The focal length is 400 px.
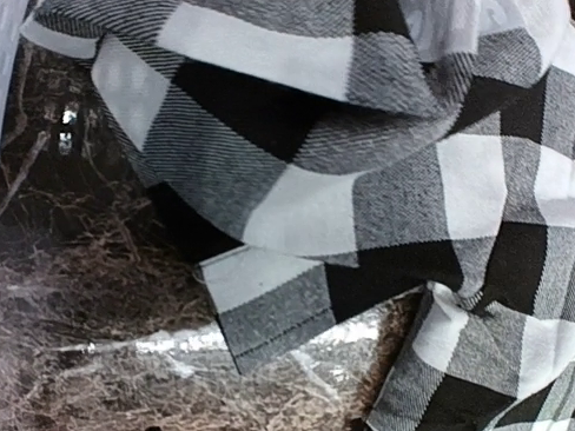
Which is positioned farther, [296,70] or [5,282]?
[5,282]

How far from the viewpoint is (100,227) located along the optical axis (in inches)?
4.82

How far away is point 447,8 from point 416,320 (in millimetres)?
111

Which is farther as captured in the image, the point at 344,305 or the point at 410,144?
the point at 344,305

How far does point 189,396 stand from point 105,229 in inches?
2.74

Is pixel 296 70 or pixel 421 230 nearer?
pixel 296 70

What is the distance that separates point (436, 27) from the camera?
0.083 metres

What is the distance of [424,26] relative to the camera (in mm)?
89

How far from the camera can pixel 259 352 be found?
0.131m

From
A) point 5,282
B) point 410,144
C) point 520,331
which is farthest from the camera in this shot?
point 520,331

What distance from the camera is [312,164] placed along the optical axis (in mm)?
93

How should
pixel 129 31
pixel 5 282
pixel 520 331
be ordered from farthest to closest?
pixel 520 331 → pixel 5 282 → pixel 129 31

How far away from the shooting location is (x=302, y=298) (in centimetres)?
13.4

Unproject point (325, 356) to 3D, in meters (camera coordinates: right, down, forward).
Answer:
(0.015, 0.053, 0.147)

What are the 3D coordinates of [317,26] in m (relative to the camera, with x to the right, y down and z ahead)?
(0.006, -0.036, 0.071)

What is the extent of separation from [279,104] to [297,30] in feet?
0.068

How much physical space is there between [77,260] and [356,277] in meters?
0.095

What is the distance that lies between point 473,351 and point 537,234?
0.051 m

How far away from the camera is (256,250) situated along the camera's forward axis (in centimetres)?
12.7

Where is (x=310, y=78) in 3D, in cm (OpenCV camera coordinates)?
(0.5, -2.5, 7.2)

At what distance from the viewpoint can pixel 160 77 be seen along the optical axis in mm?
92

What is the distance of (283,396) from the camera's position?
5.76 inches

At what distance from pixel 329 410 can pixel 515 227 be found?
0.103 m
